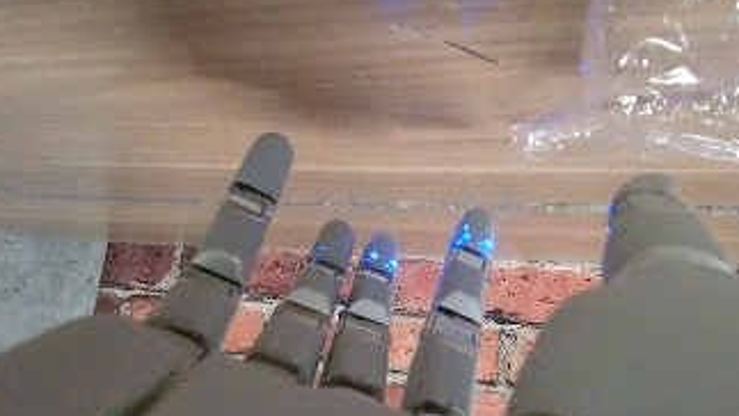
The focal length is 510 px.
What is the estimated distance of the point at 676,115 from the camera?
0.188 metres

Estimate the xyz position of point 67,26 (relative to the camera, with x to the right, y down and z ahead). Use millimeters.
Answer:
(-92, -50, 168)

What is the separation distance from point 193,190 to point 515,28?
284 mm

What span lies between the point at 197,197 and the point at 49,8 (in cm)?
24.1

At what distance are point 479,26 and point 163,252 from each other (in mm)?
653

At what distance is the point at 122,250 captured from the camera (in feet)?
2.384

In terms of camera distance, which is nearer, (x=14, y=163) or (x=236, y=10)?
(x=236, y=10)

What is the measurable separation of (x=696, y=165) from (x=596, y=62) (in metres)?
0.118

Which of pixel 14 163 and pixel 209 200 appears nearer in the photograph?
pixel 14 163

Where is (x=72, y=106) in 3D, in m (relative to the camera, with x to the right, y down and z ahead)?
(-0.129, -0.039, 0.236)

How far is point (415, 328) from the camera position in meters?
0.603

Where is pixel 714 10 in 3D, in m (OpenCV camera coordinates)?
(0.087, -0.045, 0.129)

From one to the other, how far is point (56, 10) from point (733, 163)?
270 millimetres

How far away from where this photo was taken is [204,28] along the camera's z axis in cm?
16.1

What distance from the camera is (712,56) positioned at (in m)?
0.148

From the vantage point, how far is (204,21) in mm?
159

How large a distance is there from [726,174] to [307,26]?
21.7 cm

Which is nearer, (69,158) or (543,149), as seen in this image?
(543,149)

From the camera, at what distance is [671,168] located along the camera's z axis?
24.1 cm

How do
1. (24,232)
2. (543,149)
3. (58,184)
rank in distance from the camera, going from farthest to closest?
(24,232) → (58,184) → (543,149)

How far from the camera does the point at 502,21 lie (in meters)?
0.143

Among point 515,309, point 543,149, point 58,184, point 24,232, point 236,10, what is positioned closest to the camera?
point 236,10

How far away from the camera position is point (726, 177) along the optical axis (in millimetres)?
248
